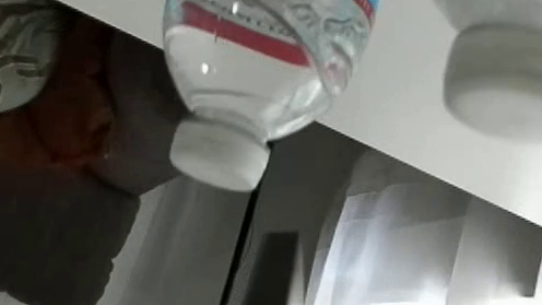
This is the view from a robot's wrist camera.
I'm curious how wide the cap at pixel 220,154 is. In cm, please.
1.9 cm
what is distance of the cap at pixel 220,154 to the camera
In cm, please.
23.6 cm
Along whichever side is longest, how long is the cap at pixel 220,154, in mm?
28 mm
